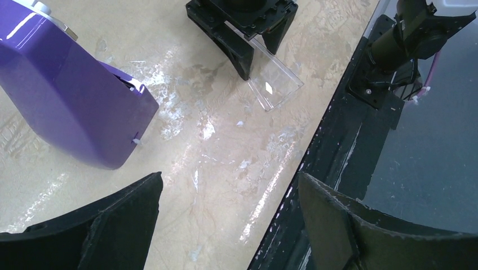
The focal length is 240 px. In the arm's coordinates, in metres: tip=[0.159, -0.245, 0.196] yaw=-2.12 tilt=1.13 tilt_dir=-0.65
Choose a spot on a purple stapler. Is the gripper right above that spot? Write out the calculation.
Purple stapler: at (87, 107)
Spot straight below the gripper: (205, 192)
Error right in the image ~ -0.105 m
Error up in the image ~ 0.057 m
Image right, in the arm's axes = (cos(yaw), sin(yaw)) = (cos(-2.12), sin(-2.12)) = (-0.522, -0.853)
Image up, in the arm's axes = (-sin(yaw), cos(yaw)) = (0.853, -0.522)
Move = error right * image right + error up * image up = -0.105 * (-0.522, -0.853) + 0.057 * (0.853, -0.522) = (0.103, 0.060) m
New position = tip + move = (0.159, -0.245) + (0.103, 0.060) = (0.262, -0.185) m
Length of the move = sqrt(0.103**2 + 0.060**2) = 0.119 m
Lined up (within 0.02 m)? 0.119 >= 0.02, so no
